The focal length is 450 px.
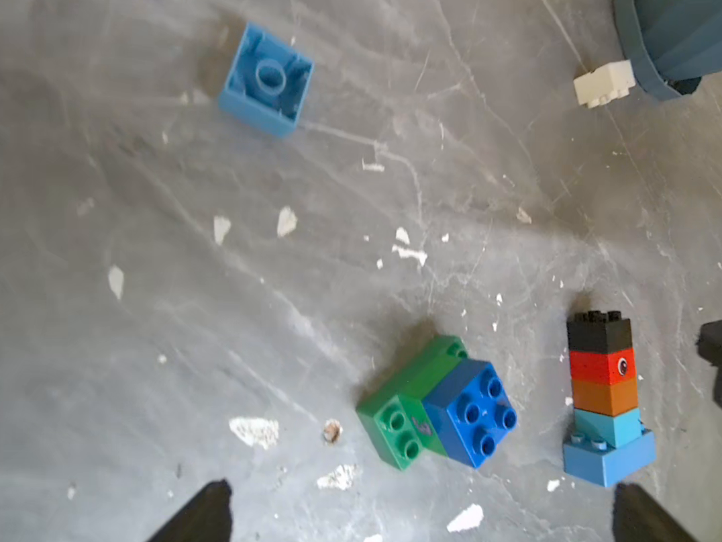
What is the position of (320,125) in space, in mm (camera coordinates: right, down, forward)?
(-19, -70, 231)

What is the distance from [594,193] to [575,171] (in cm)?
2.8

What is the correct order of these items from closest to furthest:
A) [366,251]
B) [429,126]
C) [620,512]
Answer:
[620,512] → [366,251] → [429,126]

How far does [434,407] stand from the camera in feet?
0.647

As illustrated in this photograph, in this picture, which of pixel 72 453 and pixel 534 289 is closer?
pixel 72 453

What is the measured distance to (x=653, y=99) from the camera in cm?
39.4

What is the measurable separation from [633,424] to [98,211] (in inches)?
12.97

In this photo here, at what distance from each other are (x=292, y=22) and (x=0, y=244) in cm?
15.1

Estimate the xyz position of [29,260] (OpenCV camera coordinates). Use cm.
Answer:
(-11.6, -0.4, 17.5)

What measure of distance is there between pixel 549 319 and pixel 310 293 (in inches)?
7.01

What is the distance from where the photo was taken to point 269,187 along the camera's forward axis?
217mm

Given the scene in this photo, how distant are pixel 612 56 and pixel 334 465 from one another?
37.9 cm

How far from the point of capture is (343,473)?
0.226 metres

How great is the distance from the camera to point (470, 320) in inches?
10.62

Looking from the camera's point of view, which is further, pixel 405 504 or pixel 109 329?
pixel 405 504

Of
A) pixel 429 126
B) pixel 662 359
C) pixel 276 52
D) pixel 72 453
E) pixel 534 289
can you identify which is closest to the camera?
pixel 72 453

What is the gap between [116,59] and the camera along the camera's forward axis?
0.191 m

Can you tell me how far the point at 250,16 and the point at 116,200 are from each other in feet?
0.333

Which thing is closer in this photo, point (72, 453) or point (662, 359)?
point (72, 453)

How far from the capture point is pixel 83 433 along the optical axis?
0.179m

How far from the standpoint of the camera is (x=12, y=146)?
0.572ft

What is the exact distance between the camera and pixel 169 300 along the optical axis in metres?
0.195

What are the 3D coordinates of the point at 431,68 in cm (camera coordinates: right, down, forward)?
(4.4, -11.6, 26.7)
